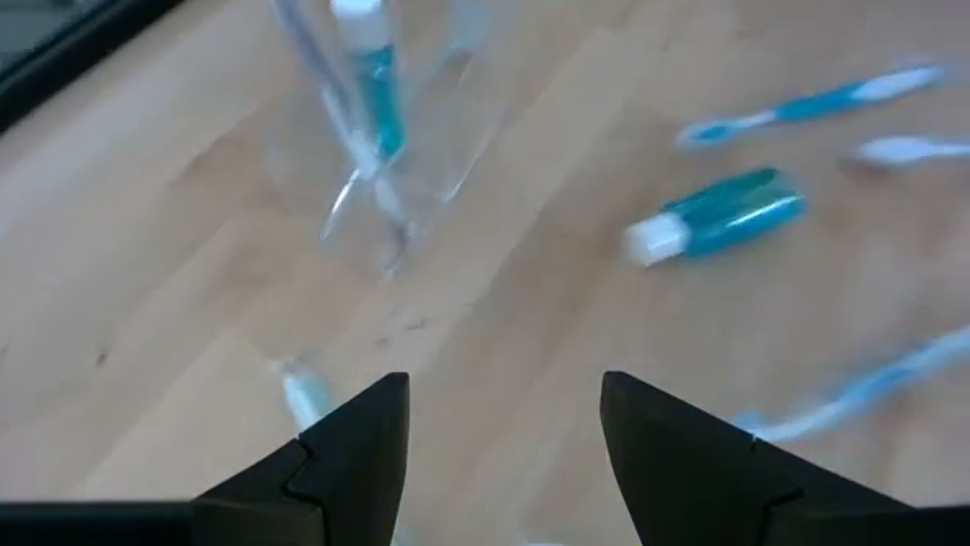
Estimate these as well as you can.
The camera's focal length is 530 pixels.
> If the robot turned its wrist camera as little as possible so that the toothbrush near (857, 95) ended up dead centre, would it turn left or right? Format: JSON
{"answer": "right"}
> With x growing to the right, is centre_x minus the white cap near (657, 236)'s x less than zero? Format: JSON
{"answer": "yes"}
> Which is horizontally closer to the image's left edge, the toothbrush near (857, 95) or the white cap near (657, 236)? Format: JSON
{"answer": "the white cap"}
